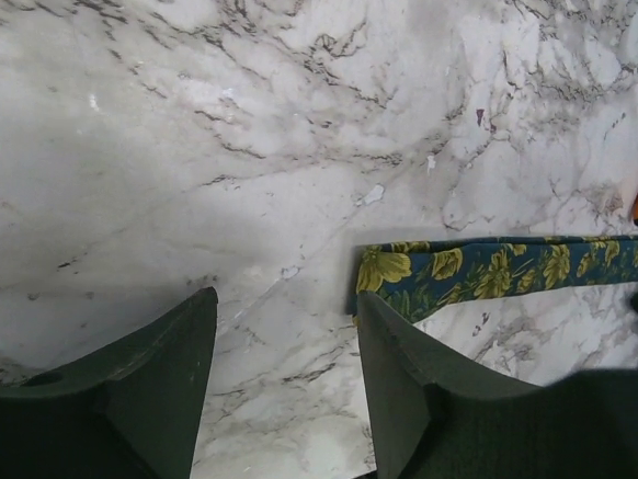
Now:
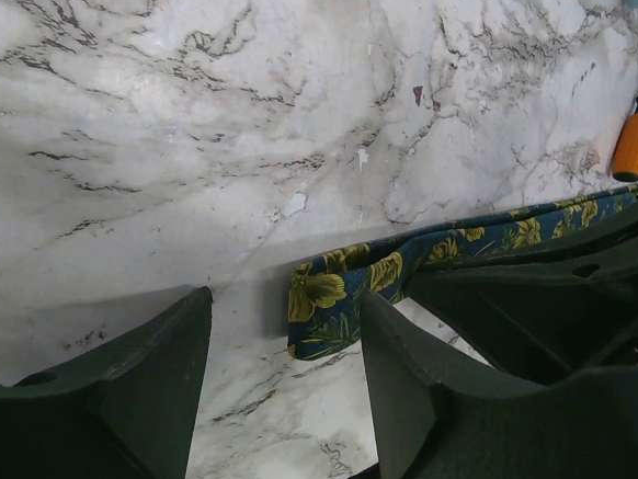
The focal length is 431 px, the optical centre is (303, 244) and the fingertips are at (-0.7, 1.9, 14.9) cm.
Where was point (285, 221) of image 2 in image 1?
[365, 208]
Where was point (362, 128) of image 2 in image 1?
[433, 137]
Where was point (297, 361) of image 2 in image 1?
[356, 339]
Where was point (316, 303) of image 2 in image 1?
[384, 276]
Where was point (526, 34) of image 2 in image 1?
[571, 78]
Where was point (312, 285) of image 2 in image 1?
[382, 260]
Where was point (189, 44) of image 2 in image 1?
[318, 43]
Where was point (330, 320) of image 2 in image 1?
[394, 295]
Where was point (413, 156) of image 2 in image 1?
[470, 170]
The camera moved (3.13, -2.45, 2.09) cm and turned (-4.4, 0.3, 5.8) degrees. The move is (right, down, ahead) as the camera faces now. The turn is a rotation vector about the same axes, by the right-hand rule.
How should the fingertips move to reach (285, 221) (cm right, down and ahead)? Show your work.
In image 1: (365, 208)
Lens distortion: small
Corrected for the turn = (365, 208) rotated by (4.4, -0.3, -5.8) degrees = (358, 168)
Parallax in x = 358 - 285 = 73 px
Pixels from centre = 358 - 303 = 55 px
Depth = (focal length * move right - pixels from centre * move ahead) / parallax = (431 * 3.13 - 55 * 2.09) / 73 = (1349.03 - 114.95) / 73 = 1234.08 / 73 = 16.9 cm
Right of the camera = (x - centre x) * depth / focal length = (285 - 303) * 16.9 / 431 = -0.7 cm
Down from the camera = (y - centre y) * depth / focal length = (221 - 244) * 16.9 / 431 = -0.9 cm
Offset = (right, down, depth) - fingertips = (-0.7, -0.9, 16.9) - (-0.7, 1.9, 14.9) = (0.0, -2.8, 2.0) cm
Is that point where the fingertips would close? no
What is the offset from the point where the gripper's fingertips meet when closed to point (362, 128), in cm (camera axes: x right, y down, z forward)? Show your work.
In image 1: (433, 137)
Lens distortion: small
Corrected for the turn = (433, 137) rotated by (4.4, -0.3, -5.8) degrees = (420, 88)
Parallax in x = 420 - 362 = 58 px
Pixels from centre = 420 - 303 = 117 px
Depth = (focal length * move right - pixels from centre * move ahead) / parallax = (431 * 3.13 - 117 * 2.09) / 58 = (1349.03 - 244.53) / 58 = 1104.5 / 58 = 19.0 cm
Right of the camera = (x - centre x) * depth / focal length = (362 - 303) * 19.0 / 431 = 2.6 cm
Down from the camera = (y - centre y) * depth / focal length = (128 - 244) * 19.0 / 431 = -5.1 cm
Offset = (right, down, depth) - fingertips = (2.6, -5.1, 19.0) - (-0.7, 1.9, 14.9) = (3.3, -7.0, 4.1) cm
Is that point where the fingertips would close? no
